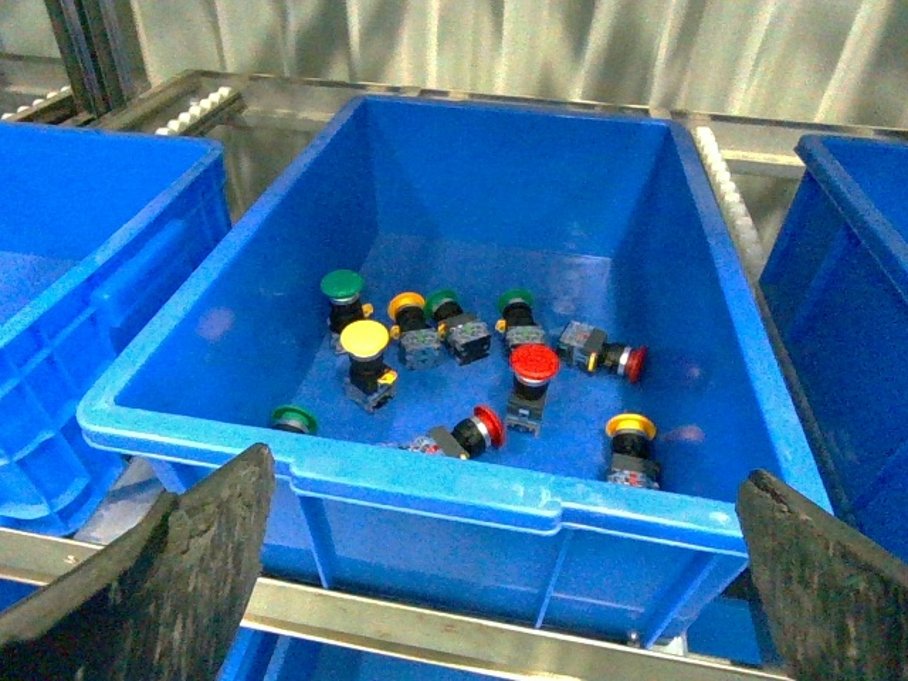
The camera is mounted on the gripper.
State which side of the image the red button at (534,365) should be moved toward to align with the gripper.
left
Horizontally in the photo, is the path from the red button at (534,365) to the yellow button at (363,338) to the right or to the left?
left
